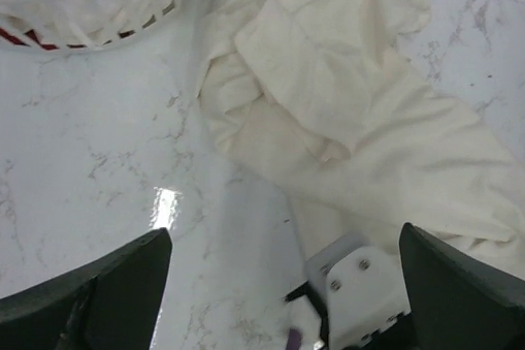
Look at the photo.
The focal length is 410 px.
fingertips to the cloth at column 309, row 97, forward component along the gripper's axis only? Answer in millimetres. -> 237 mm.
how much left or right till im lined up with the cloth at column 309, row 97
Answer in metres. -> 0.024 m to the right.
